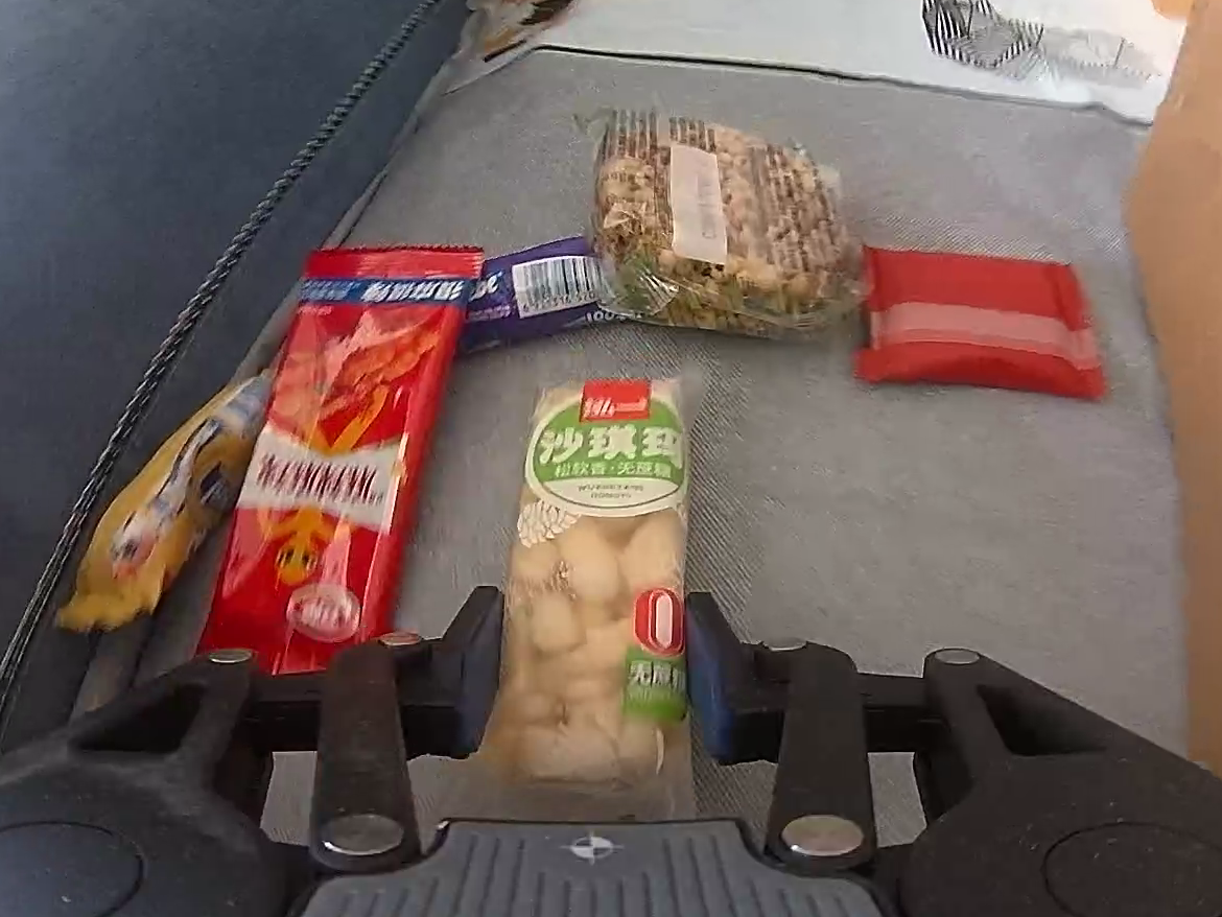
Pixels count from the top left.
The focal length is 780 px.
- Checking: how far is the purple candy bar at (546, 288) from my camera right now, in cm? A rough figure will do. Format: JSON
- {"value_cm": 23}
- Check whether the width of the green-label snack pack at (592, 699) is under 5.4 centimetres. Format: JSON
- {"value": true}
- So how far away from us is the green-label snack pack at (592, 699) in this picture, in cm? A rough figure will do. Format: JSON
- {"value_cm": 12}
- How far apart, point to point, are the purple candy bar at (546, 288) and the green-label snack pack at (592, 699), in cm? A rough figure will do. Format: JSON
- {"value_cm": 14}
